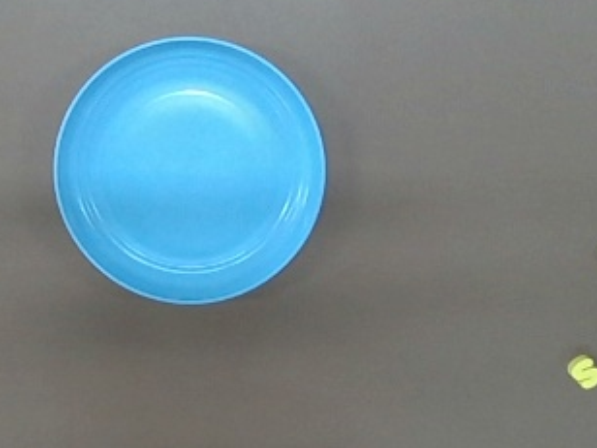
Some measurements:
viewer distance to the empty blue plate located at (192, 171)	22.0 in
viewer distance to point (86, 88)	20.3 in
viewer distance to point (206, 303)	23.0 in
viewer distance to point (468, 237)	23.8 in
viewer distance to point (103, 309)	22.8 in
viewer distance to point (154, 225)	22.2 in
